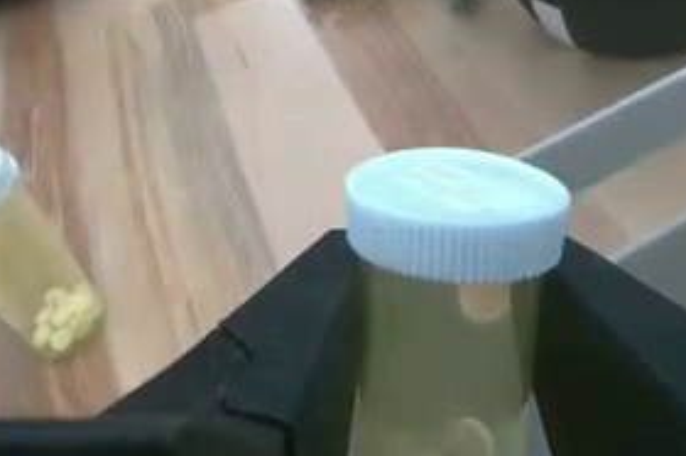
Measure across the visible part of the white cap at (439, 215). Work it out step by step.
True size ≈ 2.4 cm
Edges: (349, 215), (567, 215)
Size in pixels = 567 - 349 = 218 px
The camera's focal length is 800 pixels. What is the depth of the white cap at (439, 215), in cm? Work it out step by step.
Depth = focal length * true size / size in pixels = 800 * 2.4 / 218 = 8.8 cm
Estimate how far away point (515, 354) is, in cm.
9.2
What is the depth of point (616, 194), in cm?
21.1
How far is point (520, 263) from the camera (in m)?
0.086
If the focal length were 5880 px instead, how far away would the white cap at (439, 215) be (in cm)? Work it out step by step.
Depth = focal length * true size / size in pixels = 5880 * 2.4 / 218 = 64.7 cm
